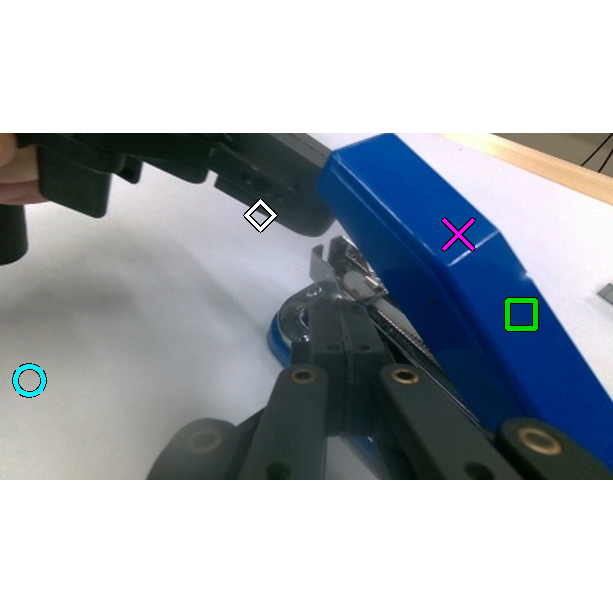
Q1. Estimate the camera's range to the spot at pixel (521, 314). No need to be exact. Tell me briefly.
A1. Looks like 7 cm.

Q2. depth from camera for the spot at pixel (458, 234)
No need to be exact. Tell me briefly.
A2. I'd estimate 7 cm.

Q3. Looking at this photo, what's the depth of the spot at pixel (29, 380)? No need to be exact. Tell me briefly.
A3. 12 cm or so.

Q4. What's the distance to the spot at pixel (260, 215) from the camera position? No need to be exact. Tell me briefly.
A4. I'd say 19 cm.

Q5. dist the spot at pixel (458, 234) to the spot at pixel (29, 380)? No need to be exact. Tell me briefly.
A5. Looks like 16 cm.

